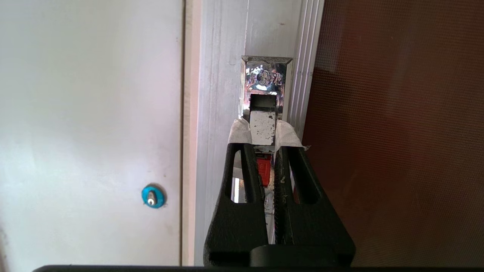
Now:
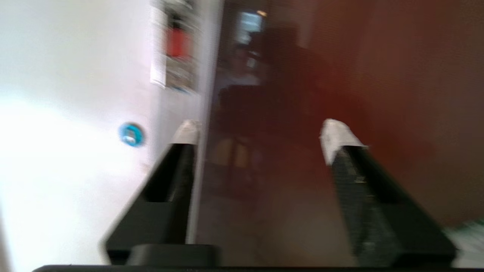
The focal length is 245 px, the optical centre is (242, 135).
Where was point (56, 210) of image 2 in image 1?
out of view
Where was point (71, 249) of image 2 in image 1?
out of view
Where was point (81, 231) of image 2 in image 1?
out of view
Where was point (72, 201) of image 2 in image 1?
out of view
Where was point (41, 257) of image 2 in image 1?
out of view
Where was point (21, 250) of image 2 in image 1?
out of view
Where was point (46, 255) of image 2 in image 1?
out of view
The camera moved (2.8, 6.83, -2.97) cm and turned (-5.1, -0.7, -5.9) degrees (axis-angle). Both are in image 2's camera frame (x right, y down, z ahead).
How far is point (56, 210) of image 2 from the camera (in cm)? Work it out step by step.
In image 1: out of view, so can't triangulate
Estimated depth: about 60.5 cm
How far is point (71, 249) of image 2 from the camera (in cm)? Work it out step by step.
In image 1: out of view, so can't triangulate
Estimated depth: about 64.0 cm
